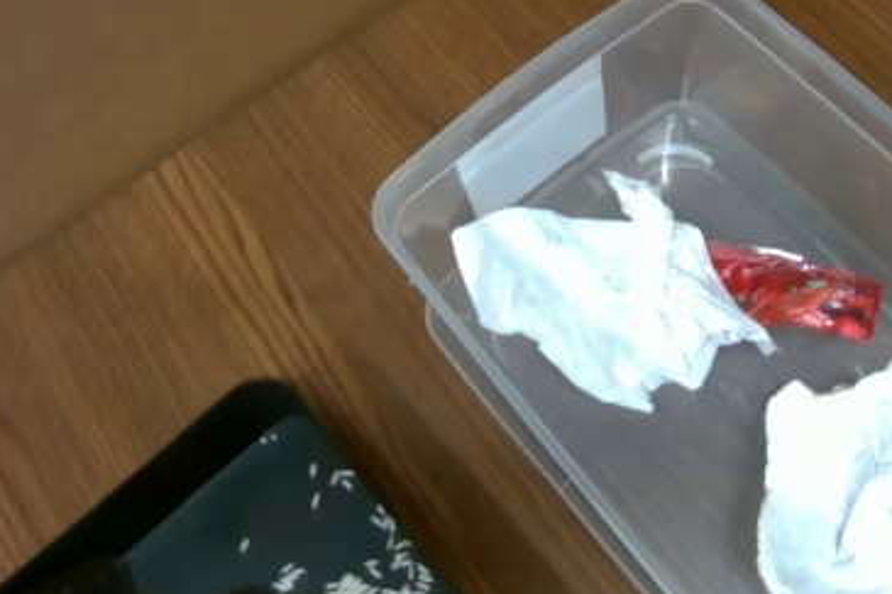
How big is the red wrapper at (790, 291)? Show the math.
Actual span ~ 7.2 cm
Edges: (722, 278), (878, 309)
Span in the image = sqrt((878 - 722)**2 + (309 - 278)**2) = 159 px
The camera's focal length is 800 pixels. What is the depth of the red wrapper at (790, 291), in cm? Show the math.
Distance = focal length * actual span / span in the image = 800 * 7.2 / 159 = 36.2 cm
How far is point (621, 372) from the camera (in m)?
0.356
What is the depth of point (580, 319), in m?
0.356
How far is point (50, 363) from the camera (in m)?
0.423
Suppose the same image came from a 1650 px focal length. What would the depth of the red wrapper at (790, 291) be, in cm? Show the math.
Distance = focal length * actual span / span in the image = 1650 * 7.2 / 159 = 74.7 cm
